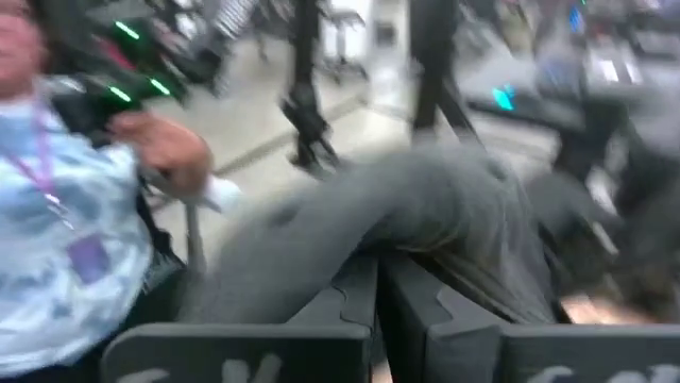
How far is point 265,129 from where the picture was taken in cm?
273.1

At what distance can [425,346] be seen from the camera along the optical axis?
0.06 m

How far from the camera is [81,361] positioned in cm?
64.0

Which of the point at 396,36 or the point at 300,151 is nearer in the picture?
the point at 300,151

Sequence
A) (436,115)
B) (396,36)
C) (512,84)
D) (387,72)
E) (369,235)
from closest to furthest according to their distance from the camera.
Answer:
1. (369,235)
2. (436,115)
3. (512,84)
4. (387,72)
5. (396,36)

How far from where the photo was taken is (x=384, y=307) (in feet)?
0.29

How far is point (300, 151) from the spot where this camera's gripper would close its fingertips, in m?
0.62

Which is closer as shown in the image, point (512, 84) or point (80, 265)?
point (80, 265)

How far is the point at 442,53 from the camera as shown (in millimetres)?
465

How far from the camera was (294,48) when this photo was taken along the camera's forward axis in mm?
621

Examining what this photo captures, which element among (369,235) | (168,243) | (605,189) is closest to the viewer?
(369,235)

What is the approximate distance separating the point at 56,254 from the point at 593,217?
747mm

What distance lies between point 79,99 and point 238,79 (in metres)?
3.34

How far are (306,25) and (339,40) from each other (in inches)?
137.98

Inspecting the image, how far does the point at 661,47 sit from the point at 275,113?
2.49 meters

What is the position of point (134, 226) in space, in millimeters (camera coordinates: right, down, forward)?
(-434, 69, 718)

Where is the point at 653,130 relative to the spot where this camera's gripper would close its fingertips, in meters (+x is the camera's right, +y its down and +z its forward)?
(0.164, -0.054, 0.081)

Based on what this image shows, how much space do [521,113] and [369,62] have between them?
354.4 centimetres

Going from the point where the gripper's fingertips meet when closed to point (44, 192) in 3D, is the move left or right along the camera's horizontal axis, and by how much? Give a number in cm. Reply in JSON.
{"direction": "left", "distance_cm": 49.3}

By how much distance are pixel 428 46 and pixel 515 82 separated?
0.70m

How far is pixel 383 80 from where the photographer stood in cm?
372.8

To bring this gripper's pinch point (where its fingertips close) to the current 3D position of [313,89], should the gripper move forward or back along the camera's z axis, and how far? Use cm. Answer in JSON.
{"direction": "forward", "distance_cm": 54.8}

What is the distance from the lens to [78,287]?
0.61 metres

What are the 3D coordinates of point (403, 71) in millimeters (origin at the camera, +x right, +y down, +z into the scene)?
(723, -1407, 3992)

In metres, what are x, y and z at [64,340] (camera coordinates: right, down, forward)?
(-0.495, 0.264, 0.610)

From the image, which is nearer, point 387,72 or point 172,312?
point 172,312

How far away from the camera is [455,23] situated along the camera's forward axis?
17.55 inches
